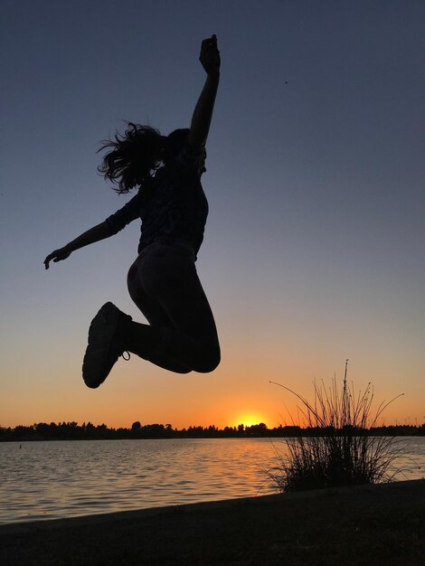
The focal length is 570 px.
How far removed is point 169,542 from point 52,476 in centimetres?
2356

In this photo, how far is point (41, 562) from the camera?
2750 mm

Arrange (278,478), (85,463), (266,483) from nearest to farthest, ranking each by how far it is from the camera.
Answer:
1. (278,478)
2. (266,483)
3. (85,463)

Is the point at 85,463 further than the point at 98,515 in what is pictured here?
Yes

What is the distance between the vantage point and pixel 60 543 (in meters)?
3.17

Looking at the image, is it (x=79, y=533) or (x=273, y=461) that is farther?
(x=273, y=461)

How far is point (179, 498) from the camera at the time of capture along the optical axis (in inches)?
515

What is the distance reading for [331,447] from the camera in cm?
671

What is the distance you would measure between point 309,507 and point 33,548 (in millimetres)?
1983

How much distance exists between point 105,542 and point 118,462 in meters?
35.8

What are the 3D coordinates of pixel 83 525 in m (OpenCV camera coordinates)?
(-0.84, 1.59, 3.71)

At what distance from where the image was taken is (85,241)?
3.37 meters

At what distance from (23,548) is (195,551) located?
98cm

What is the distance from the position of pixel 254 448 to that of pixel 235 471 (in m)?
51.9

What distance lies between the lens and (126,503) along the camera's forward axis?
12758 mm

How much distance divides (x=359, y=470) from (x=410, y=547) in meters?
4.00

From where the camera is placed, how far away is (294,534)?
3184mm

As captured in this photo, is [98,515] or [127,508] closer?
[98,515]

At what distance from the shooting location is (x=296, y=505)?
167 inches

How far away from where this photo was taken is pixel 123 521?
12.7 ft

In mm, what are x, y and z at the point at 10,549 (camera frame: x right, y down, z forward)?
(-1094, 1441, 3064)

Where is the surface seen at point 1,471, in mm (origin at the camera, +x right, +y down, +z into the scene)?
(-10701, 9555, 28703)

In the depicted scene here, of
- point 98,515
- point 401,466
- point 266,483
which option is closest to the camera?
point 98,515
